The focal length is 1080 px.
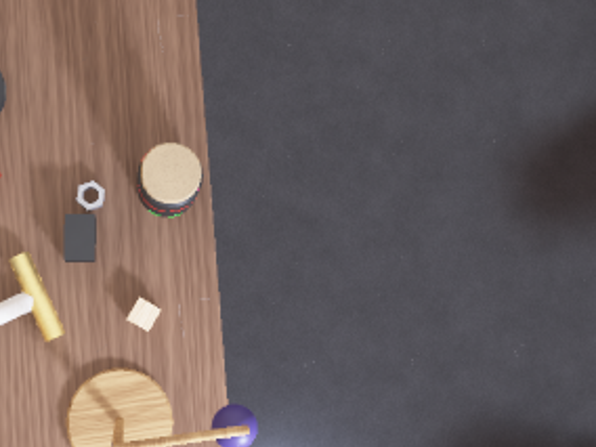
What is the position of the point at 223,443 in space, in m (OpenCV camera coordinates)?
(-0.068, 0.202, 0.983)

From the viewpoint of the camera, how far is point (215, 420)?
3.241 feet

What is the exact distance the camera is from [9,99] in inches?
52.73

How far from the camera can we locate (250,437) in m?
0.985

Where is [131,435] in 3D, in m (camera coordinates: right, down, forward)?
(-0.203, 0.258, 1.302)

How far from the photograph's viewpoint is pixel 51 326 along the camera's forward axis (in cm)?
129.0

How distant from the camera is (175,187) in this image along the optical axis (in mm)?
1236

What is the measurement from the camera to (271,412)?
2.144m

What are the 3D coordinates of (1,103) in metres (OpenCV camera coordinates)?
(-0.368, -0.148, 1.315)

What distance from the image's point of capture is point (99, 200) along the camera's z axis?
132.6 centimetres

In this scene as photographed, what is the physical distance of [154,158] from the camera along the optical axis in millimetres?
1236

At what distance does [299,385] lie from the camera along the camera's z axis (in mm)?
2159
